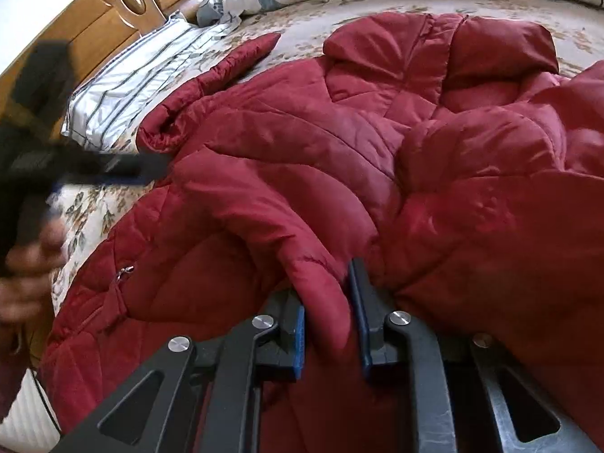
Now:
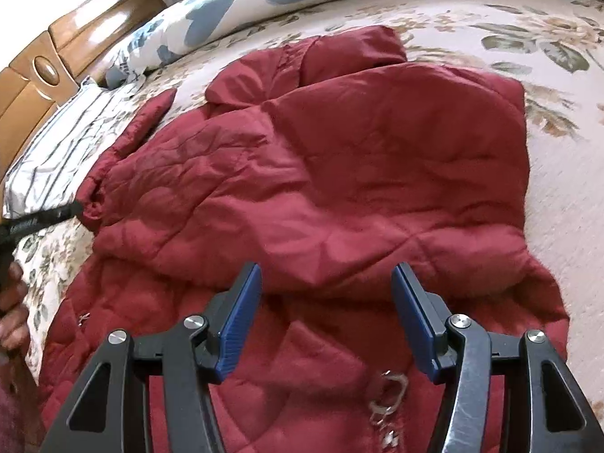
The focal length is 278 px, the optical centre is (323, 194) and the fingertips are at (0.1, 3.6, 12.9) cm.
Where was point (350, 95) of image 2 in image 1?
[534, 95]
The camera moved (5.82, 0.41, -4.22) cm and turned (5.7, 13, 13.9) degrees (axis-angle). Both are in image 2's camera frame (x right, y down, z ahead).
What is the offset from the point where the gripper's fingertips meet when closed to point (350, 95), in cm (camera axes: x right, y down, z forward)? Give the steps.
Match in image 1: (534, 95)
Lens distortion: too large to triangulate
Depth: about 18.7 cm
Right of the camera: about 1.9 cm
Down from the camera: about -7.0 cm
Offset = (right, down, depth) - fingertips = (1.9, -7.0, 18.7) - (0.1, 3.6, 12.9) = (1.8, -10.6, 5.8) cm
Between the fingers? no
